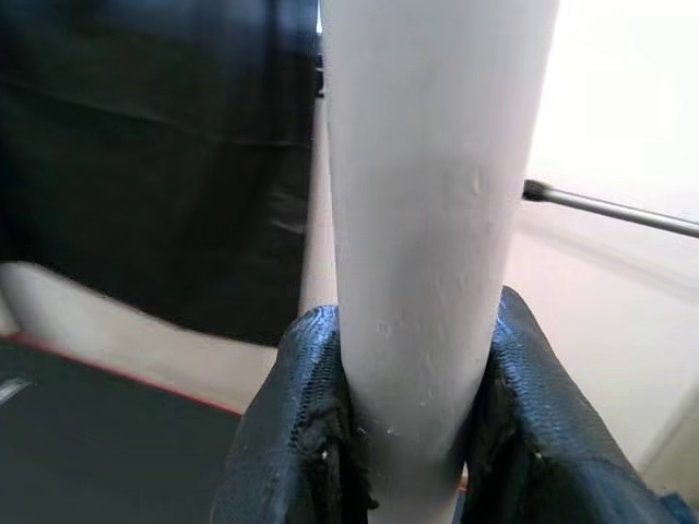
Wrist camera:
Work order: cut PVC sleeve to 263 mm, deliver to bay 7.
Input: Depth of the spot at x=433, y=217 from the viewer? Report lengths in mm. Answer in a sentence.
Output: The distance between the lens and the spot at x=433, y=217 is 56 millimeters.
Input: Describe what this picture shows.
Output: A gripper with dark, textured fingers holds a white cylinder upright, with a black sheet hanging at the left, a dark surface with a red edge below it, and a metal rod by a pale wall at the right.
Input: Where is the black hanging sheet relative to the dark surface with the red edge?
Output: The black sheet hangs above the dark surface with the red edge.
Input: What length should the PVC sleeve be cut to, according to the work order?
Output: 263 mm
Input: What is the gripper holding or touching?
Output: It is gripping a smooth white cylindrical object between its two dark fingers.
